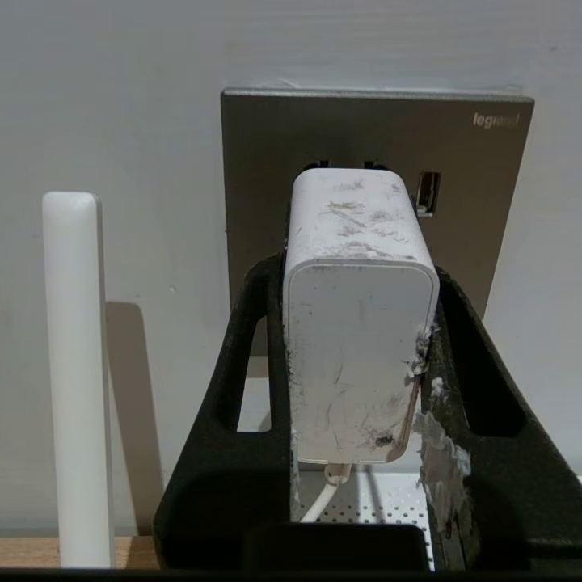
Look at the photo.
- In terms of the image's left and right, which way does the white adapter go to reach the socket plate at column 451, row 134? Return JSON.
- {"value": "right"}
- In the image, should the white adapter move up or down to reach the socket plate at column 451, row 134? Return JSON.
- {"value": "up"}
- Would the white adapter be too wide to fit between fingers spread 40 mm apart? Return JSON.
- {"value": false}
